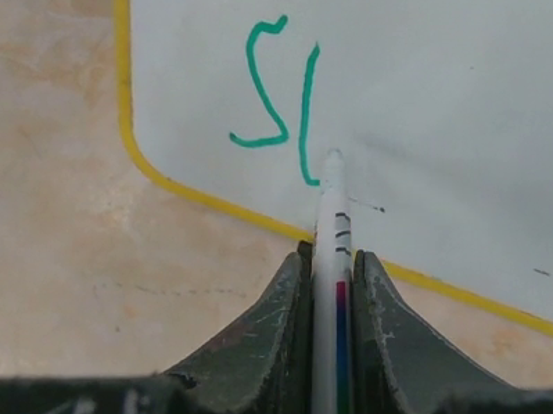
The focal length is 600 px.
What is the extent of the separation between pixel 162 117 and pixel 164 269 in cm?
7.1

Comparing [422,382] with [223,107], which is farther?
[223,107]

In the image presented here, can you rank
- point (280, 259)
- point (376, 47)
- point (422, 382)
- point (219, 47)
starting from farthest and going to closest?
1. point (280, 259)
2. point (219, 47)
3. point (376, 47)
4. point (422, 382)

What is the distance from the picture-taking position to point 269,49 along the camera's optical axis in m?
0.209

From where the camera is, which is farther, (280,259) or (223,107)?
(280,259)

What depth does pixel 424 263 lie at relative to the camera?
0.238 metres

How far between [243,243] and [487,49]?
143mm

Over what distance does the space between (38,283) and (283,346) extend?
0.735 ft

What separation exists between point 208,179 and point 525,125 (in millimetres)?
131

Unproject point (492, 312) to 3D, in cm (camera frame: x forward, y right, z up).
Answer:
(23.9, 8.9, -4.3)

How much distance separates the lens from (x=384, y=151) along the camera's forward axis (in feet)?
0.706

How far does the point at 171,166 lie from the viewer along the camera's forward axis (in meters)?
0.262

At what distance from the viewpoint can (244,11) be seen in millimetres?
204

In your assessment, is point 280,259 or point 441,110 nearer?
point 441,110

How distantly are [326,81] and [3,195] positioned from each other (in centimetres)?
17.3

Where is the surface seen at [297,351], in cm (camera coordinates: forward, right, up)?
(8.6, 0.3, -2.0)

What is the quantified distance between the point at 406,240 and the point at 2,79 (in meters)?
0.215

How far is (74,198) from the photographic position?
29.2cm

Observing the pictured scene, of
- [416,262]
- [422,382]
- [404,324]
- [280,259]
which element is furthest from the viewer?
[280,259]

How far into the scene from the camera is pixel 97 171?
29.3 centimetres

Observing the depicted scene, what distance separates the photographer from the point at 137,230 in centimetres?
28.4

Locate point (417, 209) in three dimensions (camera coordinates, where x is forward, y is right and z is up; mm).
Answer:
(225, 54, -1)

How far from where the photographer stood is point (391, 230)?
0.235 metres
